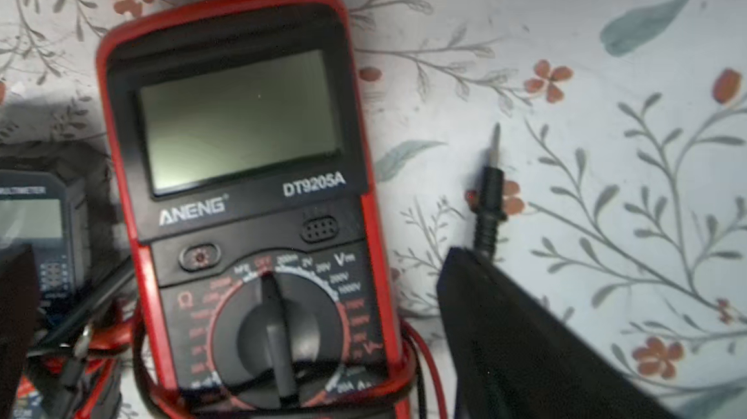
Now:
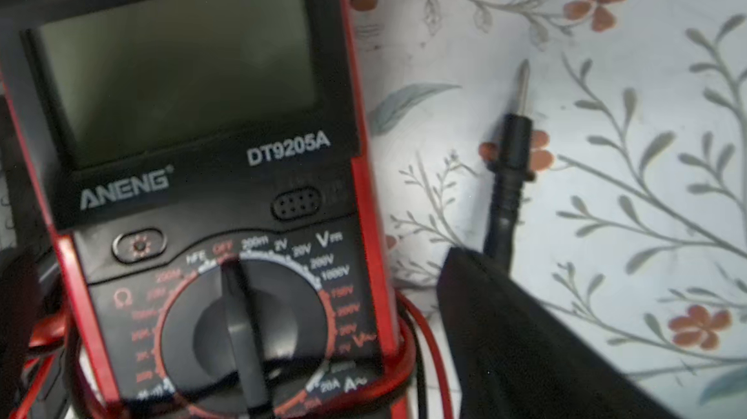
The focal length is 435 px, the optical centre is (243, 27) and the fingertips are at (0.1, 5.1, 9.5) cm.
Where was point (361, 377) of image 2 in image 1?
[371, 381]
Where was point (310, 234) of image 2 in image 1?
[330, 254]
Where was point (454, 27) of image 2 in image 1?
[440, 96]
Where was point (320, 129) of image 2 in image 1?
[337, 170]
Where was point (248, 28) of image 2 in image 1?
[287, 93]
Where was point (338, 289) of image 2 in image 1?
[352, 302]
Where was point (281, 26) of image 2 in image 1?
[310, 92]
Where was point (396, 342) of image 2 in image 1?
[399, 353]
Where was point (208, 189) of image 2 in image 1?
[253, 214]
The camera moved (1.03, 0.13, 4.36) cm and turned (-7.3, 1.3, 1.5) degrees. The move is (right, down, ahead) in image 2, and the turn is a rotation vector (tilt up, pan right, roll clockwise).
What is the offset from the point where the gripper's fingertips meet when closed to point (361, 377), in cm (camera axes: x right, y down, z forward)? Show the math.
In image 1: (371, 381)
Lens distortion: small
Without the rotation = (371, 381) rotated by (7.3, -1.3, -1.5) degrees = (357, 292)
Shift in y = 292 − 377 = -85 px
Pixels from centre = 292 − 27 = 265 px
Depth = (focal length × move down − pixels from centre × move ahead) ÷ shift = (435 × 0.13 − 265 × 4.36) ÷ (-85) = (56.55 − 1155.4) ÷ (-85) = -1098.85 ÷ (-85) = 12.9 cm
Right of the camera ≈ 3.5 cm
Down from the camera ≈ 9.7 cm
Offset = (right, down, depth) − fingertips = (3.5, 9.7, 12.9) − (0.1, 5.1, 9.5) = (3.4, 4.6, 3.4) cm
Is that point where the fingertips would close? no
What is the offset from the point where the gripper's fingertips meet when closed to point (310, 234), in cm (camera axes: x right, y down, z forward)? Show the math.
In image 1: (330, 254)
Lens distortion: small, but non-square pixels can throw off triangulation
Estimated depth ≈ 11.7 cm
Right of the camera ≈ 1.8 cm
Down from the camera ≈ 5.2 cm
Offset = (right, down, depth) − fingertips = (1.8, 5.2, 11.7) − (0.1, 5.1, 9.5) = (1.7, 0.1, 2.2) cm
Is that point where the fingertips would close? no
